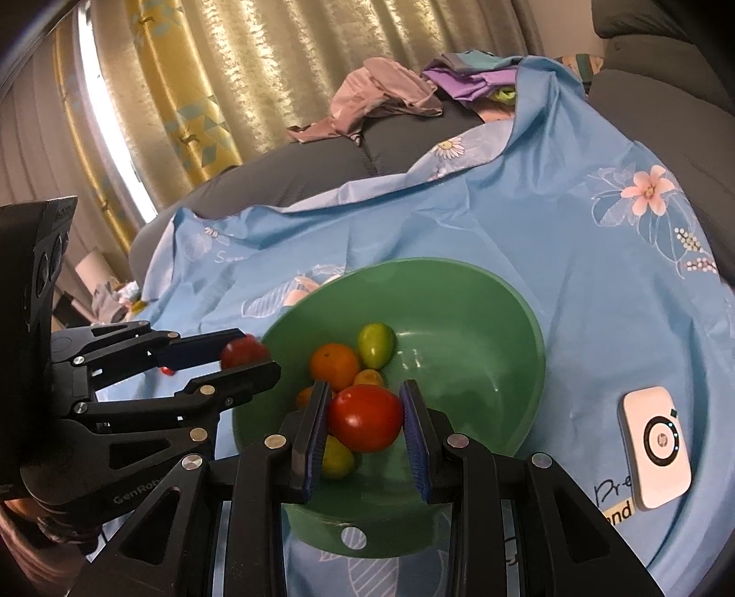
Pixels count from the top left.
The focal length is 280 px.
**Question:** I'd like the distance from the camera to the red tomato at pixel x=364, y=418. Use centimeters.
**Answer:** 10.0 centimeters.

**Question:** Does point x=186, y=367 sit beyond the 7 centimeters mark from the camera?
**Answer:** Yes.

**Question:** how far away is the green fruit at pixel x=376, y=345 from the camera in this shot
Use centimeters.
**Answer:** 24.7 centimeters.

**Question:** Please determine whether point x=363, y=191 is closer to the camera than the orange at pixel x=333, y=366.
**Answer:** No.

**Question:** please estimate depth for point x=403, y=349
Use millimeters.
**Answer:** 254 millimeters.

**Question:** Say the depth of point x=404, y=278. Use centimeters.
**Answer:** 24.3 centimeters.

